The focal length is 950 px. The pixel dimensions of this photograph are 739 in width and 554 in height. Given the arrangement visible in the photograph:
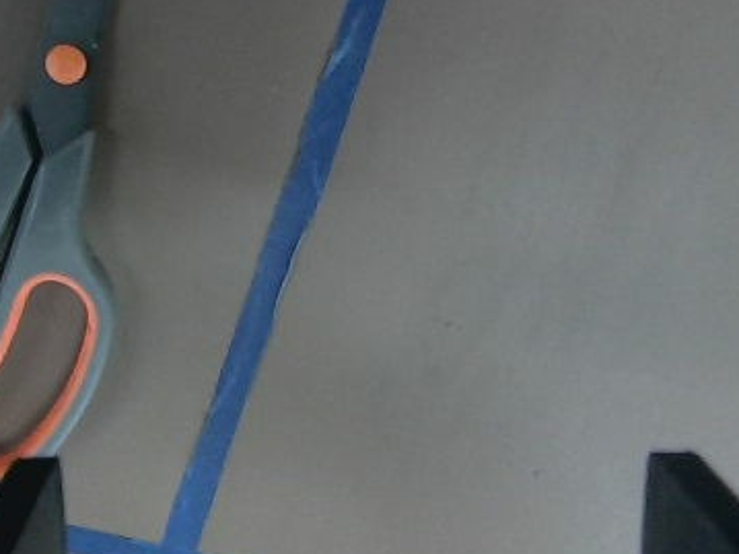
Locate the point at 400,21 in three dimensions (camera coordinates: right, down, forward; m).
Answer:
(0.008, -0.066, 0.244)

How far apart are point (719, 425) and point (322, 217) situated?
0.14 metres

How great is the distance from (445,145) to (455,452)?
9.1 cm

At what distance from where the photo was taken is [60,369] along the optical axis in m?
0.26

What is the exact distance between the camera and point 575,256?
0.27 metres

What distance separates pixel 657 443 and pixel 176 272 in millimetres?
151

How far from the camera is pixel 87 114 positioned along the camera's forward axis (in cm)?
23.0

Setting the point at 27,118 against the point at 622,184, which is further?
the point at 622,184

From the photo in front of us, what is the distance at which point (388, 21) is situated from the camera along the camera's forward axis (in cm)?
24.4

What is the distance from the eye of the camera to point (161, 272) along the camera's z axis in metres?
0.25

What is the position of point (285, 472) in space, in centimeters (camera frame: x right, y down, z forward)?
(-2.5, 5.6, 27.8)

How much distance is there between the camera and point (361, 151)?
25.4 cm

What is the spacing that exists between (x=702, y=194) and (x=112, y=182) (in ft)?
0.53

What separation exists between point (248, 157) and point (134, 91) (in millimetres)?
34

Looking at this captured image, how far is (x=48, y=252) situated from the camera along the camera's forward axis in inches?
9.33

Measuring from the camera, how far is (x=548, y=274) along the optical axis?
0.27 meters

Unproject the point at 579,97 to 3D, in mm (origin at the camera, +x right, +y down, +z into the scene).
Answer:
(56, -48, 258)

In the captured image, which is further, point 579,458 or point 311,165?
point 579,458

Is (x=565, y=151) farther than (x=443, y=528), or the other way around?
(x=443, y=528)

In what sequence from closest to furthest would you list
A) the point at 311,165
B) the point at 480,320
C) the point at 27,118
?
the point at 27,118 < the point at 311,165 < the point at 480,320

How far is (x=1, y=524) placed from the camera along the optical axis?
0.408ft

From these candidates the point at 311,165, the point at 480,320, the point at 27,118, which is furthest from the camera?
the point at 480,320
